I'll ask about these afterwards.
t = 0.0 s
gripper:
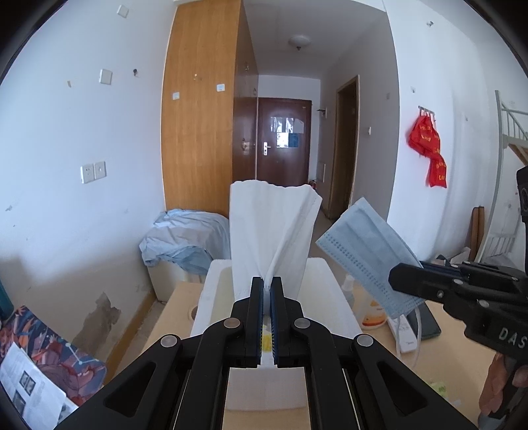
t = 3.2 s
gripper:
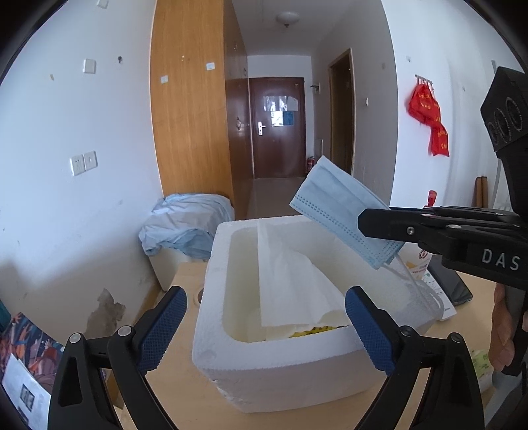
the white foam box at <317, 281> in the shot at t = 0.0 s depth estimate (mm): 273
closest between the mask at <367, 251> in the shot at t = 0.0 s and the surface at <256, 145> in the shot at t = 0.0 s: mask at <367, 251> in the shot at t = 0.0 s
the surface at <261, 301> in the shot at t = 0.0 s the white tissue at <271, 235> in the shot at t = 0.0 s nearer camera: surface at <261, 301> in the shot at t = 0.0 s
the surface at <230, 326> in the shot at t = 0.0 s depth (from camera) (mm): 77
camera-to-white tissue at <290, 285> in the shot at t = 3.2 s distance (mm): 170
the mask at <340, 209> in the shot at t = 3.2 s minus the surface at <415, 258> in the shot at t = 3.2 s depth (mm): -111
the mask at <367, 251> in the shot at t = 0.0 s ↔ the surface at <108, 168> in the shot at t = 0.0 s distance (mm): 1201
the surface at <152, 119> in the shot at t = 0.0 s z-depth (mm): 1155
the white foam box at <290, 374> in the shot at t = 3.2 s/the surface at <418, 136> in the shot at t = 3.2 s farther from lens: surface at <418, 136> in the shot at t = 3.2 s
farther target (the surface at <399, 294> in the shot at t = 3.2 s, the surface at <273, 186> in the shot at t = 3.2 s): surface at <273, 186> in the shot at t = 3.2 s
